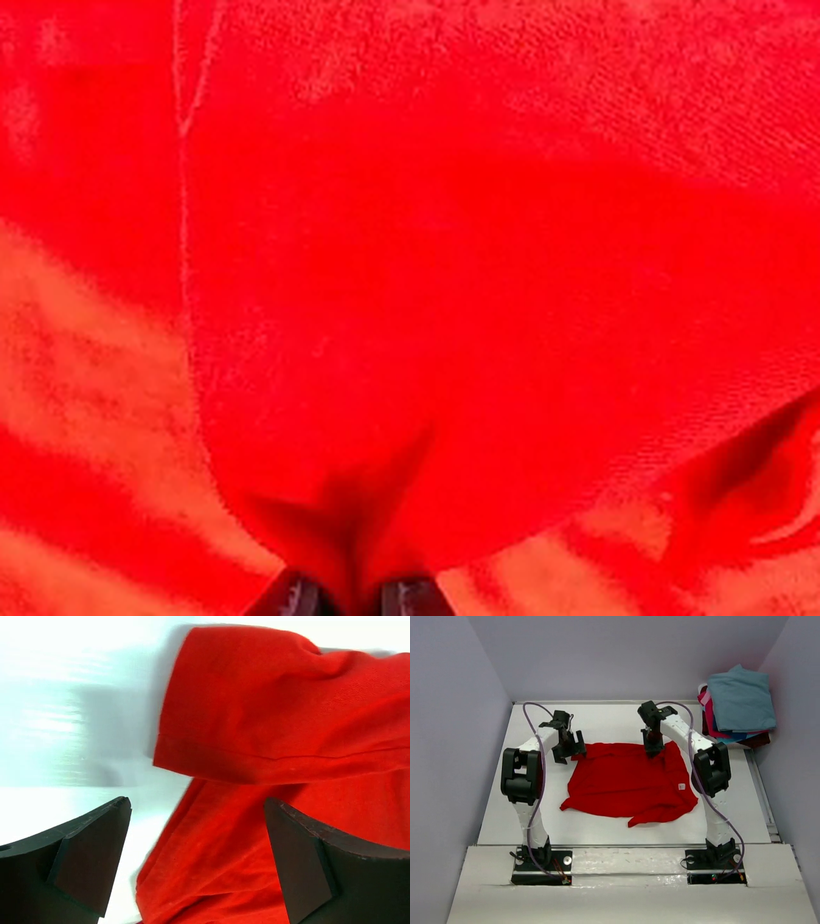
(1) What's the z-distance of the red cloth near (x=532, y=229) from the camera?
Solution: 6.6 inches
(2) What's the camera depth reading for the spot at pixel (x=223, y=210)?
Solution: 6.3 inches
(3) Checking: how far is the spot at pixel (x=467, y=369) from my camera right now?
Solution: 6.6 inches
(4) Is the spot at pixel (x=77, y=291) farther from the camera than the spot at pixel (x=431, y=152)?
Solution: yes
